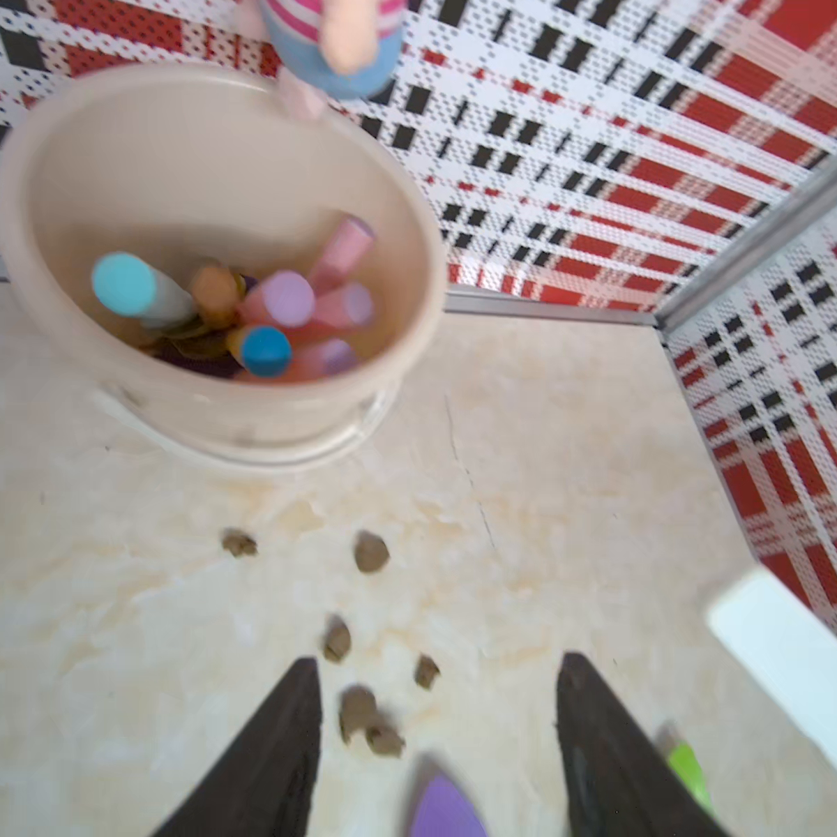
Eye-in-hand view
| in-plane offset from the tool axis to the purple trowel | Right by 6 mm, down by 280 mm |
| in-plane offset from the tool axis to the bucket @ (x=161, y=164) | Left by 166 mm, up by 86 mm |
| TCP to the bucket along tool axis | 255 mm |
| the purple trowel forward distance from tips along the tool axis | 110 mm |
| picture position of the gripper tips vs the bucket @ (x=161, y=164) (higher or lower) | Lower |
